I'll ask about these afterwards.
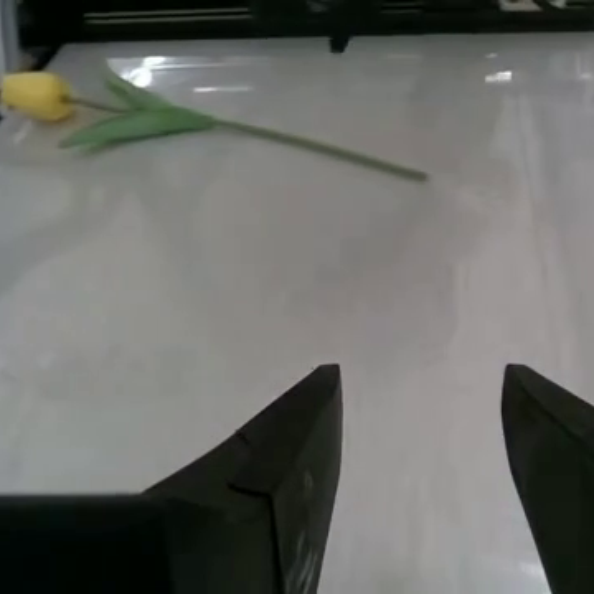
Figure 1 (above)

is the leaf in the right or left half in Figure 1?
left
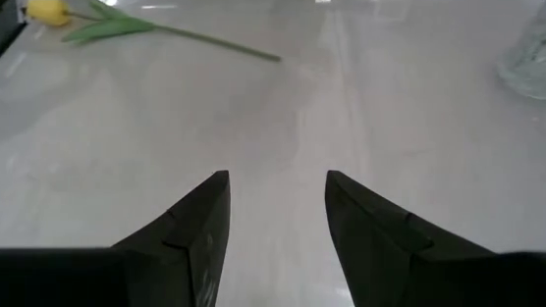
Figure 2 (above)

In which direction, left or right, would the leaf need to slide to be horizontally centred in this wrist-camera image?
right
